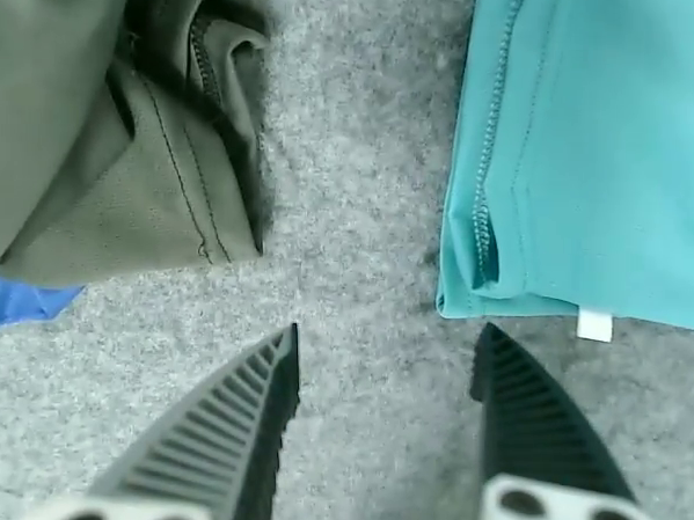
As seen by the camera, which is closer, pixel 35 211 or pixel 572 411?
pixel 572 411

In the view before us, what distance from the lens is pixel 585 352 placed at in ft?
0.729

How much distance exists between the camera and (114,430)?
21.1cm

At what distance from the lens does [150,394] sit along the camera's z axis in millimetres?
207

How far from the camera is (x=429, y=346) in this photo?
0.213 meters

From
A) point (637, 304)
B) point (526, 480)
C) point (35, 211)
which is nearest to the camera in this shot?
point (526, 480)

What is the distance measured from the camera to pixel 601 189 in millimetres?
183

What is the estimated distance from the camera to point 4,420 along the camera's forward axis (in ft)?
0.677

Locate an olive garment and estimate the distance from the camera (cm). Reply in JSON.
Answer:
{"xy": [81, 125], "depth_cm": 12.8}

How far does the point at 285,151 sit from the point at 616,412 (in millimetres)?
188

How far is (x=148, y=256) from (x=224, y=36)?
71mm

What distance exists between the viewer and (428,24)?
0.528 feet

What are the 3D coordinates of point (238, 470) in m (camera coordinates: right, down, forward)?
(-0.017, 0.033, 0.084)

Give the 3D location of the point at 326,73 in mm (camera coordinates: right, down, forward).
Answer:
(-7, -58, 164)

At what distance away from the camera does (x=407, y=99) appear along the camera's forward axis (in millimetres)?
169

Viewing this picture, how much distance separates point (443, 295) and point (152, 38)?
0.420 feet

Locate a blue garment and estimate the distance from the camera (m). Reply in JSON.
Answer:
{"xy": [17, 300], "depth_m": 0.176}

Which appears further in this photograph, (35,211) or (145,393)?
(145,393)

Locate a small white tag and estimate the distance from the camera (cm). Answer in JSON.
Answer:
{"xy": [593, 324], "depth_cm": 20.8}

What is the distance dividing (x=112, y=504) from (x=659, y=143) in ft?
0.606
